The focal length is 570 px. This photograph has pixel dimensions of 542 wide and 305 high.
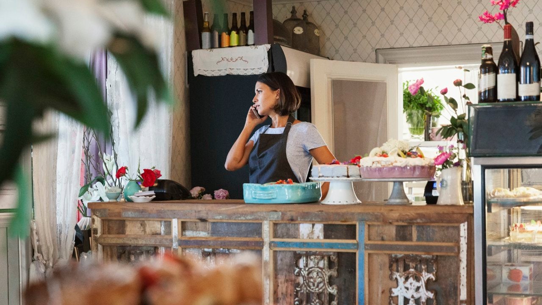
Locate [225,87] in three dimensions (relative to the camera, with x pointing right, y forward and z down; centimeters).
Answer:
(-35, 436, -50)

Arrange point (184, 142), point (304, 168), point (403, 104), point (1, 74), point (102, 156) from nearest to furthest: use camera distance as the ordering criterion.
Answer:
point (1, 74) < point (304, 168) < point (102, 156) < point (184, 142) < point (403, 104)

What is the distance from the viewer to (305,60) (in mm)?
4590

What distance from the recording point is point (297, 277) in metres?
2.59

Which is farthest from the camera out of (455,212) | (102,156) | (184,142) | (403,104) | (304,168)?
(403,104)

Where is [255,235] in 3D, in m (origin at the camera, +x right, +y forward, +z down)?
(-0.07, 2.65, 0.39)

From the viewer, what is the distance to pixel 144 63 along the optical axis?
220mm

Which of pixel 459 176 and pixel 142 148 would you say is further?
pixel 142 148

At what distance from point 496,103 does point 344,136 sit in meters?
2.30

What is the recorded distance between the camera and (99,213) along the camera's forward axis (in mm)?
2906

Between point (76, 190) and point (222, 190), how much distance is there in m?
1.26

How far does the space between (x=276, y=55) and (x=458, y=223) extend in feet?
7.15

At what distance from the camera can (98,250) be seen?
292 centimetres

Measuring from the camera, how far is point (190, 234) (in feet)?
9.02

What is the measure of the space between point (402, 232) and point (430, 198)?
0.23 m

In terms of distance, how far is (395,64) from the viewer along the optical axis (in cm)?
494

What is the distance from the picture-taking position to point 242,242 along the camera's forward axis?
2652 mm

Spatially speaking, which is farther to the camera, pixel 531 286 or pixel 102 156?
pixel 102 156

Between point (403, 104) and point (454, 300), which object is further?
point (403, 104)

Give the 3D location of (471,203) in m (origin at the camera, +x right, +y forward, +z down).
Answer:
(0.90, 2.57, 0.23)

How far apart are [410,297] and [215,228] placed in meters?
0.94

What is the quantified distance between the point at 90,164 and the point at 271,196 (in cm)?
161

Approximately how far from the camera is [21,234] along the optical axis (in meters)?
0.22
